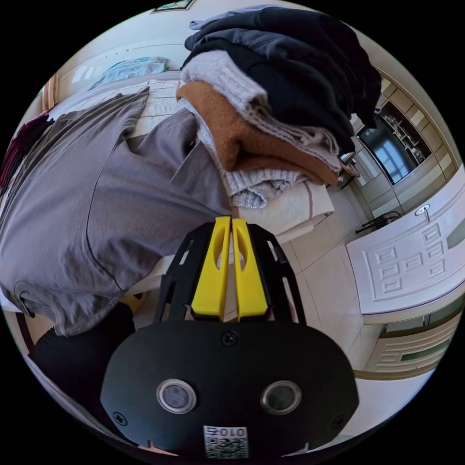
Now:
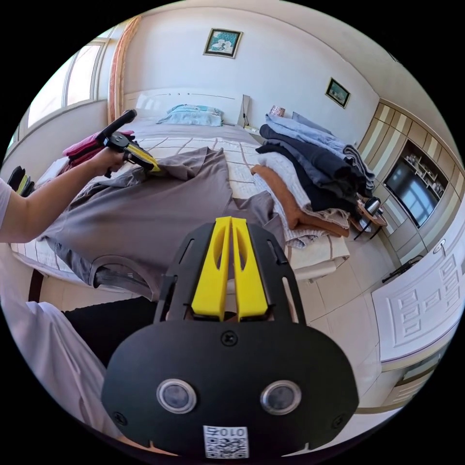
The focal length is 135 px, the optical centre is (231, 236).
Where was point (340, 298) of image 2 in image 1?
[314, 252]
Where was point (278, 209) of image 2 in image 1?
[204, 136]
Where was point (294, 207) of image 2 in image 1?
[227, 117]
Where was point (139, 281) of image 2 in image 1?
[46, 306]
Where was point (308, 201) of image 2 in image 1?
[257, 92]
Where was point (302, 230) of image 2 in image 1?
[257, 171]
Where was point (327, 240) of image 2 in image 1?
[305, 191]
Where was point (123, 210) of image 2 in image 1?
out of view
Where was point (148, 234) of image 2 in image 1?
out of view
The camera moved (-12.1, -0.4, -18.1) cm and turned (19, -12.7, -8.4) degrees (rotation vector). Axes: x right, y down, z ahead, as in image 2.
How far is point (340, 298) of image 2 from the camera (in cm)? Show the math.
Same point in image 1: (314, 252)
Lens distortion: too large to triangulate
Depth ≈ 97.5 cm
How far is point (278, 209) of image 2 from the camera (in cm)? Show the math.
Same point in image 1: (204, 136)
Lens distortion: too large to triangulate
Depth ≈ 38.5 cm
